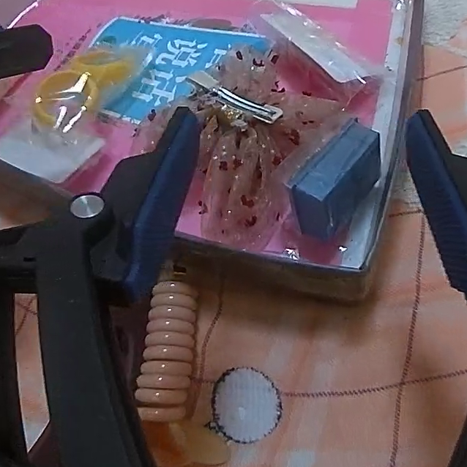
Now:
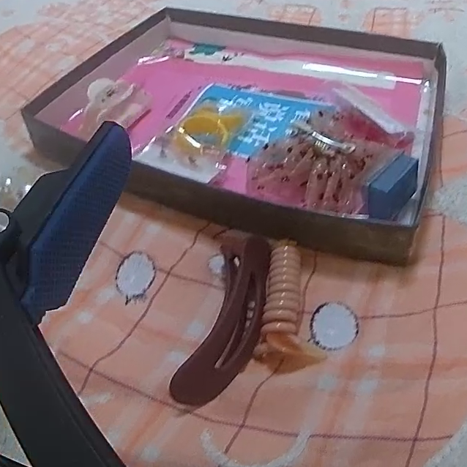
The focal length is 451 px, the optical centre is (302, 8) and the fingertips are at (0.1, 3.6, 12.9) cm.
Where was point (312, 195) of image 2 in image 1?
[214, 193]
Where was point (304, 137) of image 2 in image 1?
[204, 99]
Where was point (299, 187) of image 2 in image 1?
[197, 178]
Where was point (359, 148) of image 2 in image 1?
[290, 113]
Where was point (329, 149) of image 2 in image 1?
[241, 119]
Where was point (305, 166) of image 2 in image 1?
[206, 145]
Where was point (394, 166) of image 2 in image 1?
[340, 146]
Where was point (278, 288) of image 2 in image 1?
[156, 355]
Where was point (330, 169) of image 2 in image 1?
[239, 153]
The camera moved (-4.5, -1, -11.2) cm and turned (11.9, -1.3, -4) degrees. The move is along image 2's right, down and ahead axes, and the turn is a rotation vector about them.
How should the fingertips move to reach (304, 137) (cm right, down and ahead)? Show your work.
In image 1: (204, 99)
Lens distortion: small
With the camera's turn undone = (204, 99) rotated by (-11.9, 1.3, 4) degrees = (199, 194)
Shift in x = 199 - 304 = -105 px
Pixels from centre = 199 - 302 = -103 px
Depth = (focal length × move right - pixels from centre × move ahead) / shift = (451 × (-4.5) - (-103) × (-11.2)) / (-105) = (-2029.5 - 1153.6) / (-105) = -3183.1 / (-105) = 30.3 cm
Right of the camera ≈ 0.1 cm
Down from the camera ≈ 8.9 cm
From the fingertips = (right, down, depth) - fingertips = (0.1, 8.9, 30.3) - (0.1, 3.6, 12.9) = (0.0, 5.3, 17.4) cm
Between the fingers? no
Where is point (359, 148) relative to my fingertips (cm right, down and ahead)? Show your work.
In image 1: (290, 113)
Lens distortion: small
With the camera's turn undone = (290, 113) rotated by (-11.9, 1.3, 4) degrees = (288, 217)
Shift in x = 288 - 359 = -71 px
Pixels from centre = 288 - 302 = -14 px
Depth = (focal length × move right - pixels from centre × move ahead) / shift = (451 × (-4.5) - (-14) × (-11.2)) / (-71) = (-2029.5 - 156.8) / (-71) = -2186.3 / (-71) = 30.8 cm
Right of the camera ≈ 4.1 cm
Down from the camera ≈ 10.0 cm
From the fingertips = (right, down, depth) - fingertips = (4.1, 10.0, 30.8) - (0.1, 3.6, 12.9) = (4.0, 6.4, 17.9) cm
Between the fingers? no
